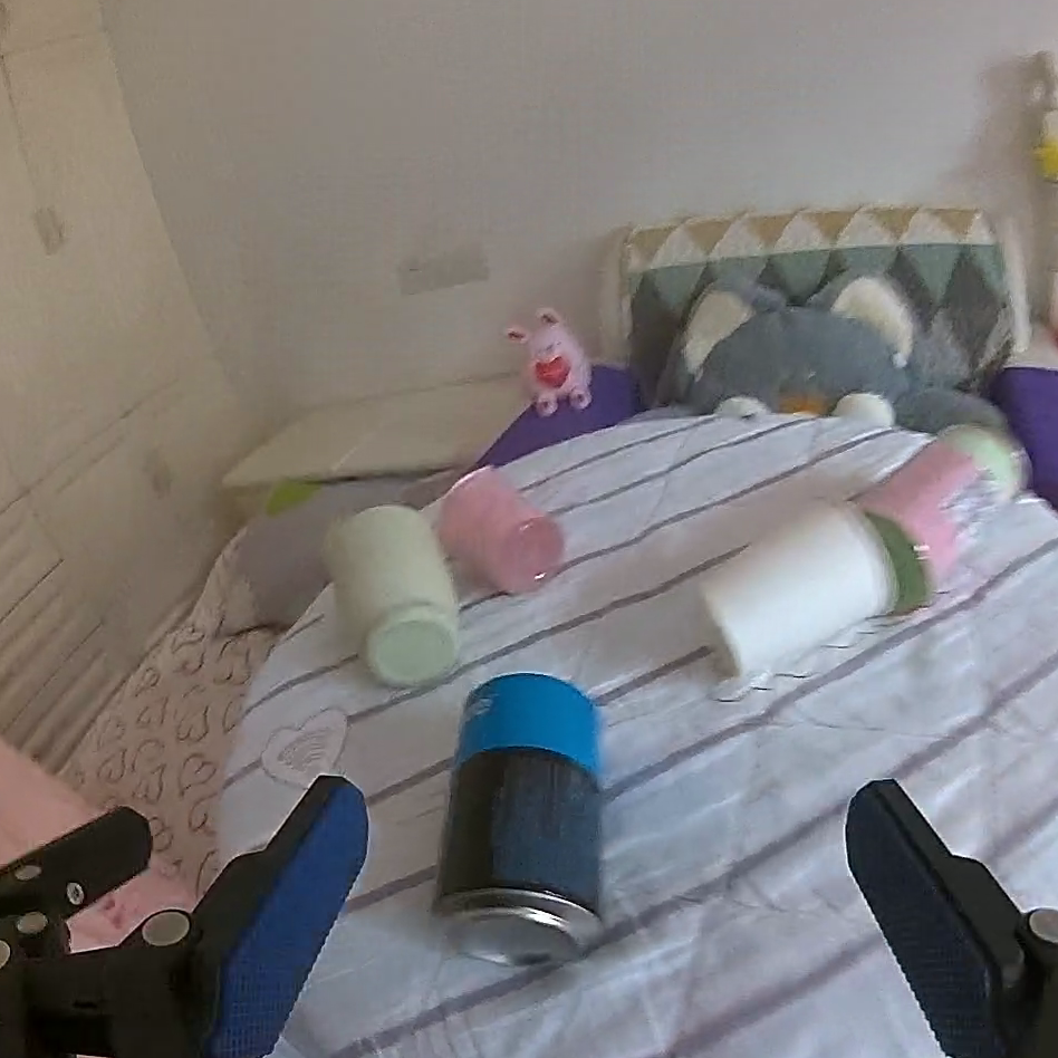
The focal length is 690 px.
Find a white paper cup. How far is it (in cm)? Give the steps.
Position in the image: (816, 578)
Edges: (767, 536), (824, 644)
Apparent size = sqrt((824 - 767)^2 + (644 - 536)^2) = 122 px
Physical size: about 6.0 cm
Distance from the camera = focal length * physical size / apparent size = 690 * 6.0 / 122 = 33.9 cm
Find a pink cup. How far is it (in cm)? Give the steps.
Position in the image: (488, 528)
Edges: (448, 491), (547, 577)
Apparent size = sqrt((547 - 448)^2 + (577 - 491)^2) = 131 px
Physical size: about 8.6 cm
Distance from the camera = focal length * physical size / apparent size = 690 * 8.6 / 131 = 45.3 cm
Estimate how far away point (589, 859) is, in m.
0.243
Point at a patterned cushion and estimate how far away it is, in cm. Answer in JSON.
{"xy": [940, 256], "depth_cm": 90.4}
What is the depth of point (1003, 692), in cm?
29.0
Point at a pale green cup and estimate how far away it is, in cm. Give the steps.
Position in the image: (394, 588)
Edges: (342, 616), (450, 576)
Apparent size = sqrt((450 - 342)^2 + (616 - 576)^2) = 115 px
Physical size: about 6.9 cm
Distance from the camera = focal length * physical size / apparent size = 690 * 6.9 / 115 = 41.4 cm
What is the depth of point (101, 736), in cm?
116.7
